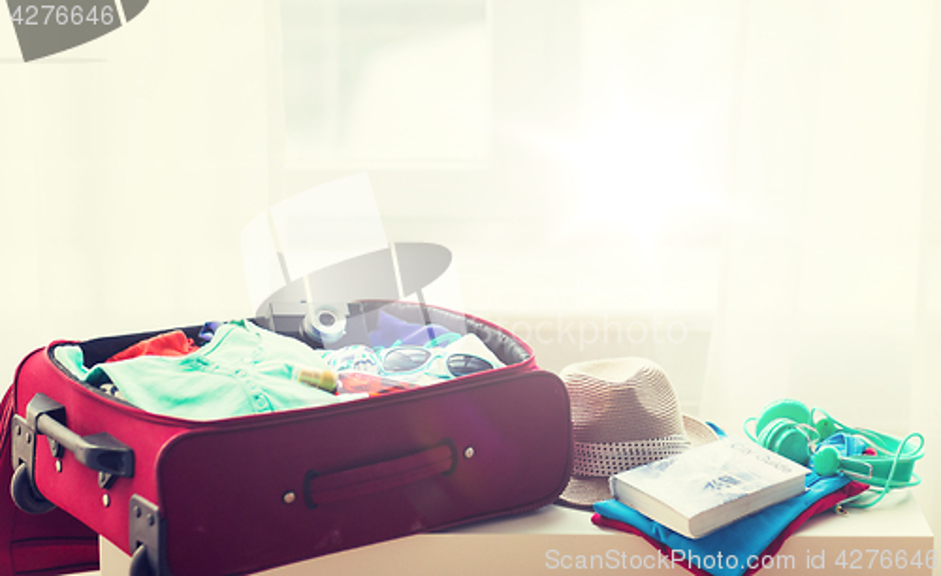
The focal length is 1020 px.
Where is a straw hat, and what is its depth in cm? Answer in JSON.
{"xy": [622, 424], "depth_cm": 119.6}
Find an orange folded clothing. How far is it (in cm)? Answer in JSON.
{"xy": [159, 347], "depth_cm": 120.8}
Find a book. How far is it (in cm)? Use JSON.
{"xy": [710, 486], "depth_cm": 108.6}
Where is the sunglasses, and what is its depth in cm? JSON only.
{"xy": [426, 356], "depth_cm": 120.3}
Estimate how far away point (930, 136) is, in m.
1.623
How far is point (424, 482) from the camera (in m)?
1.053
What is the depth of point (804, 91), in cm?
163.2
